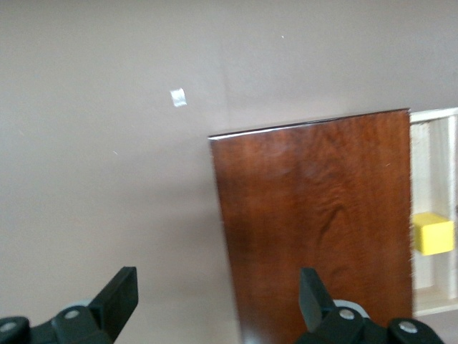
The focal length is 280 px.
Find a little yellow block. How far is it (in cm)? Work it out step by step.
Pixel: (434, 231)
Edges: (433, 213), (435, 254)
Apparent size = √((435 - 433)² + (254 - 213)²) = 41 px
Real size ≈ 6.9 cm
Depth = focal length × real size / apparent size = 280 × 6.9 / 41 = 47.1 cm
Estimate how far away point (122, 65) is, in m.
0.52
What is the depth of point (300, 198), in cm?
36.4
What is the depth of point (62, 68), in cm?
52.1
